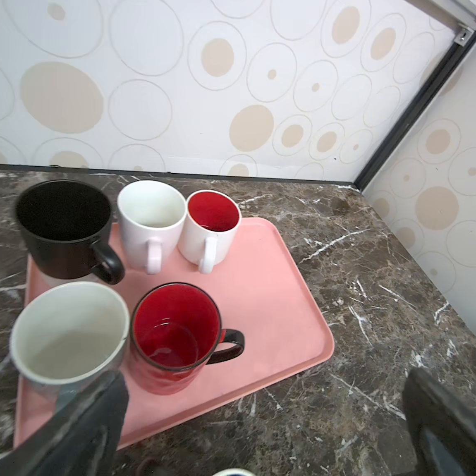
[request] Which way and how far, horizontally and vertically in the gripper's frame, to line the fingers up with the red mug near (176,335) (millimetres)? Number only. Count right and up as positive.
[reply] [-106, -177]
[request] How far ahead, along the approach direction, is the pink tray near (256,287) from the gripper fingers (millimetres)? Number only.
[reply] 300
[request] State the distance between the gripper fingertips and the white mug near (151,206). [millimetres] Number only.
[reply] 327
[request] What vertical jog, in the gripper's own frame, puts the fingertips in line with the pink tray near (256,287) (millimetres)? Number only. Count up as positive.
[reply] -197
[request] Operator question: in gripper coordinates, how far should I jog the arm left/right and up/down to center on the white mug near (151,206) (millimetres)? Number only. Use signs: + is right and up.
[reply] [-150, -57]
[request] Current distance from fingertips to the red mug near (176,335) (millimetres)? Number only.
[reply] 278
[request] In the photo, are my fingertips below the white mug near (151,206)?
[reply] yes
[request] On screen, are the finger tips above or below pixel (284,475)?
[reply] above
